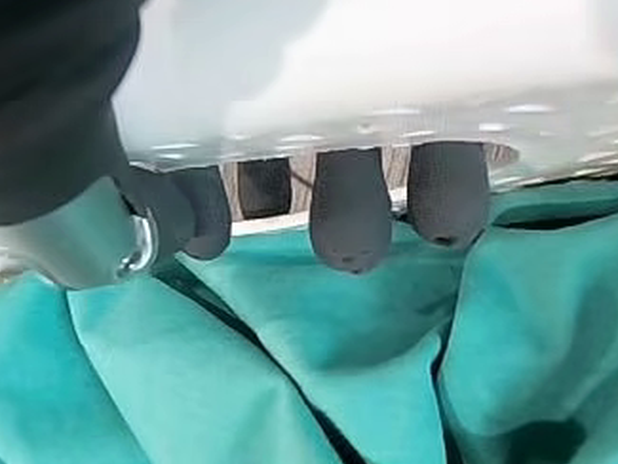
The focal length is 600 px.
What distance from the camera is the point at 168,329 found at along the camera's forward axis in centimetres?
14.4

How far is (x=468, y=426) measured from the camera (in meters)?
0.138

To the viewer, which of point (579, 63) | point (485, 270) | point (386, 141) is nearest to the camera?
point (579, 63)

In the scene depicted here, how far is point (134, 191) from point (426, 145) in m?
0.044

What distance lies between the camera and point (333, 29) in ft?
0.209

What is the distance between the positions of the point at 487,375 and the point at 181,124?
9.4cm

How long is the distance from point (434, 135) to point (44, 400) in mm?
129

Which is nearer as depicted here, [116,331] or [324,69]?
[324,69]

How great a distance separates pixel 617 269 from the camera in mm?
129

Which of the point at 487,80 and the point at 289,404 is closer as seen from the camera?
the point at 487,80

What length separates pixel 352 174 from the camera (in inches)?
3.76

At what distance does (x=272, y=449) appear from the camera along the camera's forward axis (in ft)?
0.444

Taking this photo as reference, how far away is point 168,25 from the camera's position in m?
0.066

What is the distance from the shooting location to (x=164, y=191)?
0.089 meters

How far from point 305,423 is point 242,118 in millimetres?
84

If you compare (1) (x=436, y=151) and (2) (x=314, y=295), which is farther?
(2) (x=314, y=295)

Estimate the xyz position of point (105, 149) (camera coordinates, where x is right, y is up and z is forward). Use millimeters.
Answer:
(-23, 9, 67)

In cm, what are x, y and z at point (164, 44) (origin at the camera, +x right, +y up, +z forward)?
(-1.6, 2.1, 6.7)

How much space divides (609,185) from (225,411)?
0.101 m

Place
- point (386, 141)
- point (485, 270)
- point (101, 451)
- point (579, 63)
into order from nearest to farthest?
point (579, 63), point (386, 141), point (485, 270), point (101, 451)

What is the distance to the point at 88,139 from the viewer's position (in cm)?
6.3

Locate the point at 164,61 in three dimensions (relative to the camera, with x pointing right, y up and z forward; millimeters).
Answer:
(-17, 20, 68)
